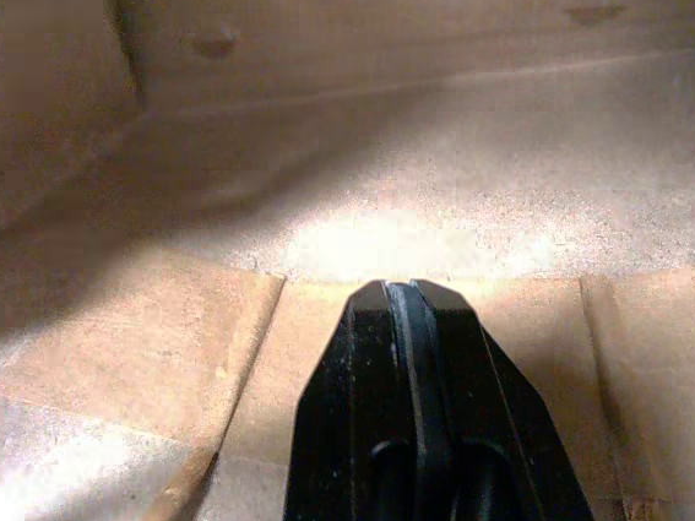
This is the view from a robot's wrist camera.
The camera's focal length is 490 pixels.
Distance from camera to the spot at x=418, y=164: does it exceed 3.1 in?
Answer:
yes
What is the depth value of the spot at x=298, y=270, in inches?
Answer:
4.5
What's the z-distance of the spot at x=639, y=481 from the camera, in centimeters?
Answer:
8.0
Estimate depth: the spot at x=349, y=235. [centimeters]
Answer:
13.1
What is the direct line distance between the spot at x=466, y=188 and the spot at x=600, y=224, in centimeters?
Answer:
3.5
